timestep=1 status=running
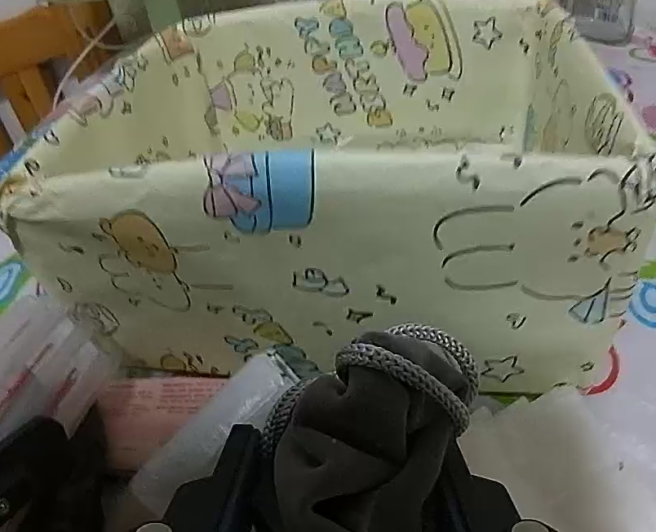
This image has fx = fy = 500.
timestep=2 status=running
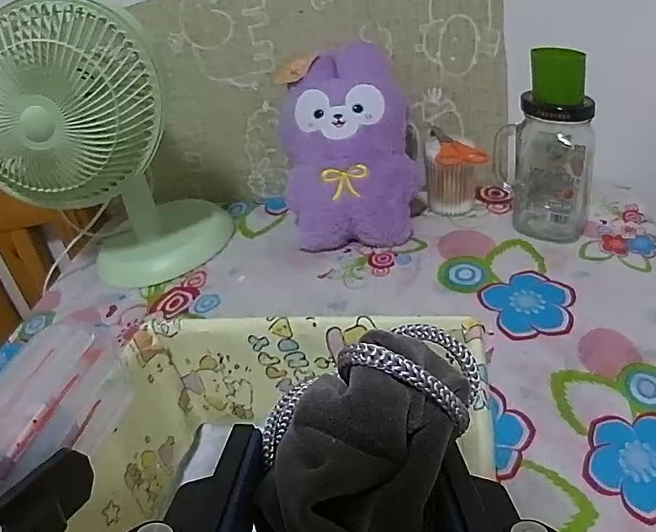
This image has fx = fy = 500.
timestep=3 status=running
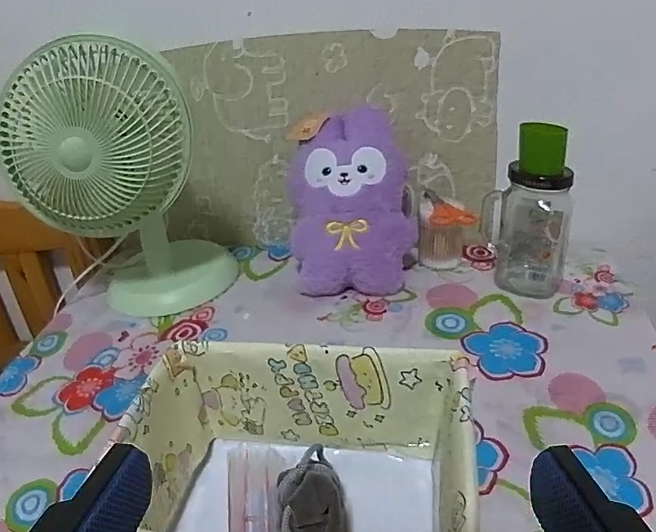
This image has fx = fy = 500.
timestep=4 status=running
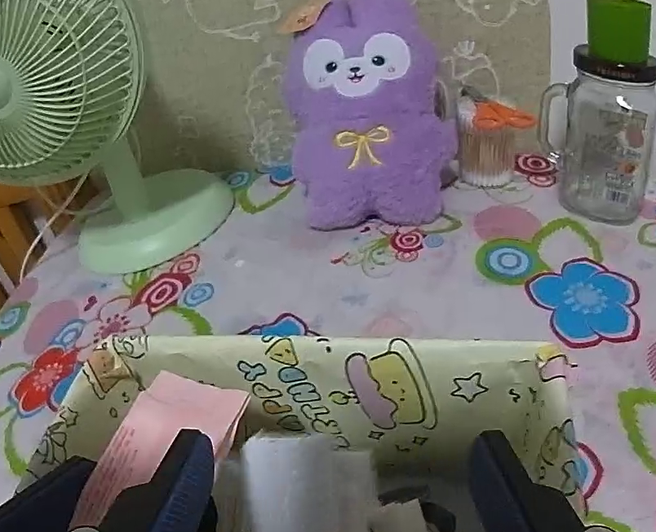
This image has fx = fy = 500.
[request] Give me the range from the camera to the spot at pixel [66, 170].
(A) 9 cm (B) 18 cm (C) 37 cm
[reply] C
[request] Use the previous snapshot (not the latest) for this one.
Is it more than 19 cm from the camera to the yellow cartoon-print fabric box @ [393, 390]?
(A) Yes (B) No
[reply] A
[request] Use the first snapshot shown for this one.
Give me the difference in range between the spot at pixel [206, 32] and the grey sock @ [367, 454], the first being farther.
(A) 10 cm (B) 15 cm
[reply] B
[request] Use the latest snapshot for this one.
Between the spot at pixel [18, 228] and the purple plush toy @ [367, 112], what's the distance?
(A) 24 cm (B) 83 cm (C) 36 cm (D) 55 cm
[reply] D
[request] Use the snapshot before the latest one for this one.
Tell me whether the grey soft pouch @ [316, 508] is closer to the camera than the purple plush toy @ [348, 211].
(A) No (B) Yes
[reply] B
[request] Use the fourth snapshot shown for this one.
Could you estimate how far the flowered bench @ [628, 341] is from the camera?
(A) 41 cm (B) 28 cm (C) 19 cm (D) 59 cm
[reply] B
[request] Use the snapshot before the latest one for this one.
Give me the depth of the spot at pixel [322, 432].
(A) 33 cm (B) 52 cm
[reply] A
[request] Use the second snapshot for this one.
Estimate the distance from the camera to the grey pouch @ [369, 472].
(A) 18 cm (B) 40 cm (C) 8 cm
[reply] C
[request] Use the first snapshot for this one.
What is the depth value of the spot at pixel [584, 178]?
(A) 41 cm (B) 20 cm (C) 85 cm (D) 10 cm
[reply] D
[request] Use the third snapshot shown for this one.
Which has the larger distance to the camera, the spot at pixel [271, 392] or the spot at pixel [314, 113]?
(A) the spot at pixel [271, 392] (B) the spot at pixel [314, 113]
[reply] B
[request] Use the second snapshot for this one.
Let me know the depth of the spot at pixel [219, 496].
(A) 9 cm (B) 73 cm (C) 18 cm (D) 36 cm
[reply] A
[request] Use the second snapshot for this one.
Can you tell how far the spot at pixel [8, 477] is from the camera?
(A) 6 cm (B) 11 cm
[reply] B
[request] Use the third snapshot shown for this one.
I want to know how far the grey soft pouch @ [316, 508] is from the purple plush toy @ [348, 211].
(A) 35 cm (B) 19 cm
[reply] A
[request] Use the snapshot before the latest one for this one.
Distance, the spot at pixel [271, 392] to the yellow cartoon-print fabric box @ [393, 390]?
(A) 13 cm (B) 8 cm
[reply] B
